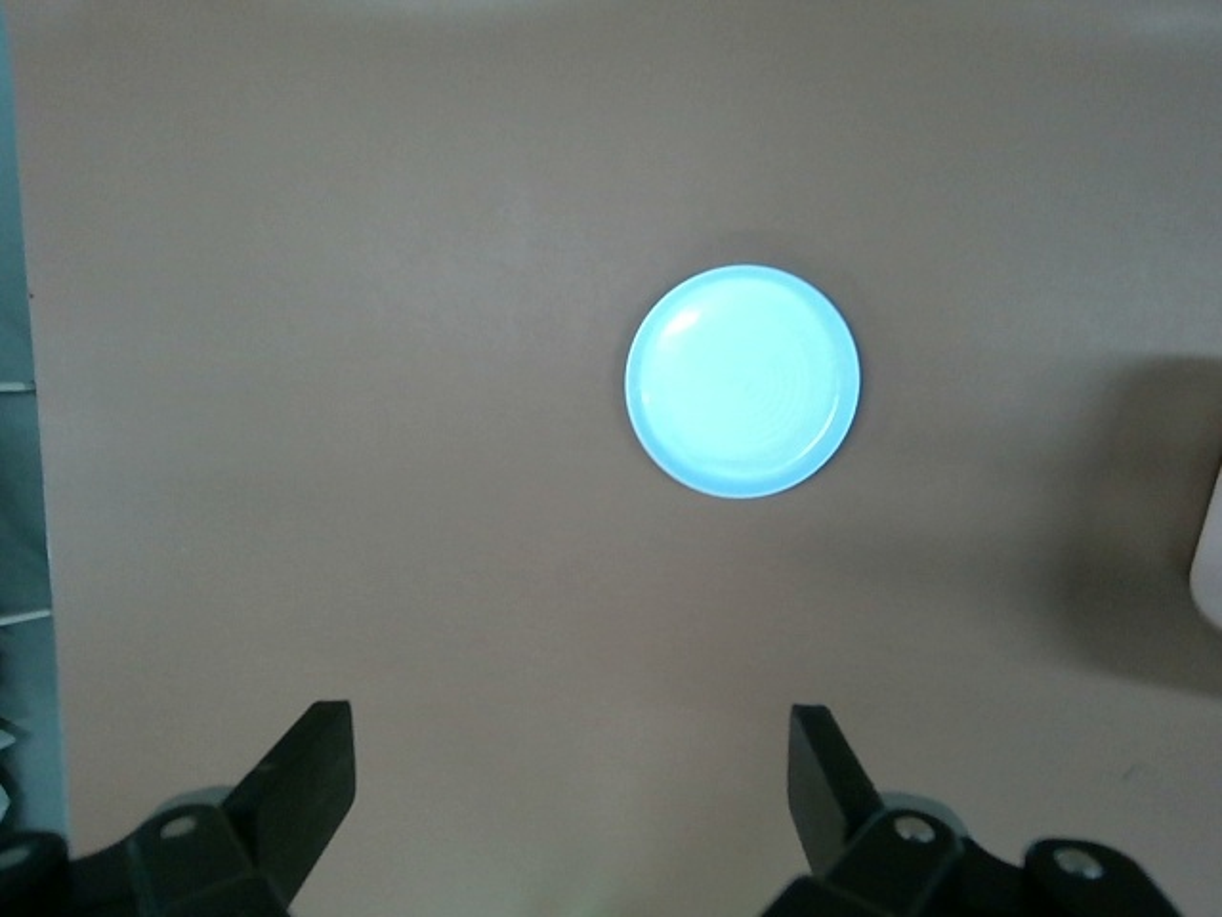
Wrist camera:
Prompt: From this photo, how wide is the blue plate? Measure in centimetres.
Response: 18.4

Prompt: What depth would a depth sensor at the camera report for the blue plate? Measure in centimetres.
Response: 60.4

